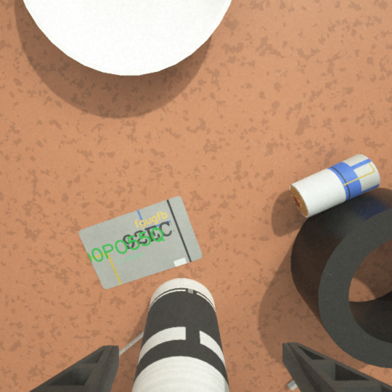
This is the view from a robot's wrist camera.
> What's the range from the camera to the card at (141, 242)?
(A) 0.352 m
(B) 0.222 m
B
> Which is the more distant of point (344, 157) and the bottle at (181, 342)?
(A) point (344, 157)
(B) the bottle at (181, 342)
A
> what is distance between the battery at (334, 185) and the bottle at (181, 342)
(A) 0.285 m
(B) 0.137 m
B
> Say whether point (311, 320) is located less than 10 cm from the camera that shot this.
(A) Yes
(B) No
B
